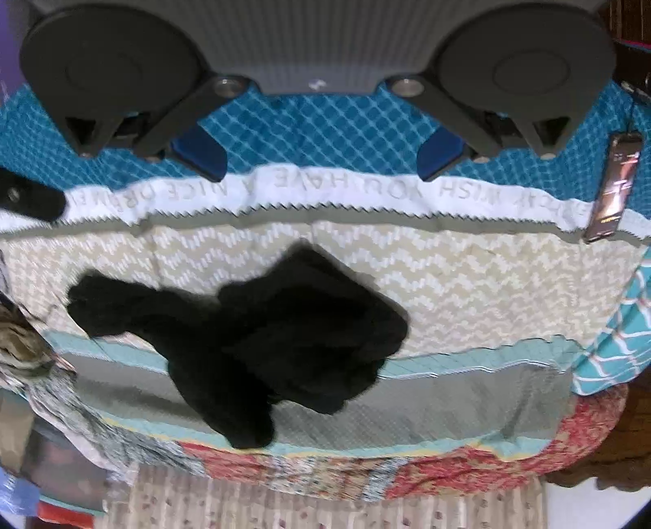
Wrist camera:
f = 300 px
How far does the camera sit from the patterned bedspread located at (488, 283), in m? About 0.332 m.
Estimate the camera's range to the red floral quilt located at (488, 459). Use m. About 0.641 m.
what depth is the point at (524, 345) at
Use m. About 0.468 m.
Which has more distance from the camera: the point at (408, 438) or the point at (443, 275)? The point at (408, 438).
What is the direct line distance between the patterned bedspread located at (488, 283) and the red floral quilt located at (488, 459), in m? About 0.728 m.
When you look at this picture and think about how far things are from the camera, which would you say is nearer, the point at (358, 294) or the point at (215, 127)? The point at (215, 127).
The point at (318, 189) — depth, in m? About 0.258 m.
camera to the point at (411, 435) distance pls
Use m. About 0.581 m.
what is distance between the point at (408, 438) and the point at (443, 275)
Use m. About 0.489 m.
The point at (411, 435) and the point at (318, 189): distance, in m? About 0.616 m.
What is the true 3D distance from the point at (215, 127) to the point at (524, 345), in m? About 0.610 m.
